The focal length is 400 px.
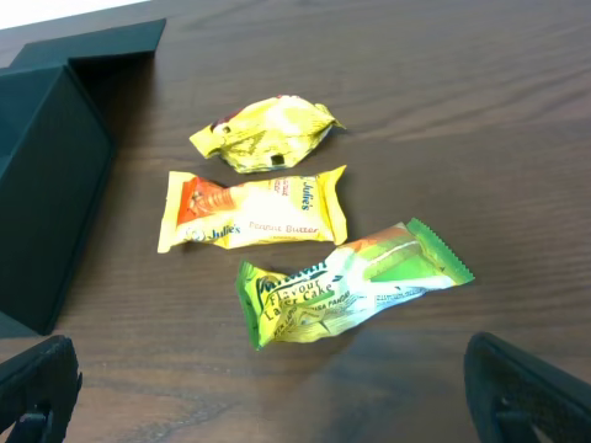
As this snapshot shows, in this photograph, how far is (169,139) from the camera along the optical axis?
1.099 ft

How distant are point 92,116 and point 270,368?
9.30 inches

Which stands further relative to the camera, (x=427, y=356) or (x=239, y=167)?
(x=239, y=167)

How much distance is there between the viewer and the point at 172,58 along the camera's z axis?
1.377 ft

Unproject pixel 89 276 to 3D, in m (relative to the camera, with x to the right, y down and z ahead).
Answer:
(-0.139, 0.037, 0.259)

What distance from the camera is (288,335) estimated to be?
20.8 cm

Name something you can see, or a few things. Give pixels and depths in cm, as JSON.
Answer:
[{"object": "green packet", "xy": [349, 282], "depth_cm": 20.8}, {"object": "crumpled yellow packet", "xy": [266, 132], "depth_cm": 29.3}]

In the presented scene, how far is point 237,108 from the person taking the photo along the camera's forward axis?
35.0cm

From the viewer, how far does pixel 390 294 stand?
216 mm

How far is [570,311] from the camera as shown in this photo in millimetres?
213

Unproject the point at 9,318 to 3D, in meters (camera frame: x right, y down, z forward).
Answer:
(-0.159, 0.054, 0.208)

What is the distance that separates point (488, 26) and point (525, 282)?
0.268 meters

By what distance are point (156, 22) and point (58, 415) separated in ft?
1.634

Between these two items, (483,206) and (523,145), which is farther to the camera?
(523,145)

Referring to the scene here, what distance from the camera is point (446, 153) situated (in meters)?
0.289

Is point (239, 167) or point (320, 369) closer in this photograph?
point (320, 369)

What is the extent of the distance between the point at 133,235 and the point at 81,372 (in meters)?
0.095

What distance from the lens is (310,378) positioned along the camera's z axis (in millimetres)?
205
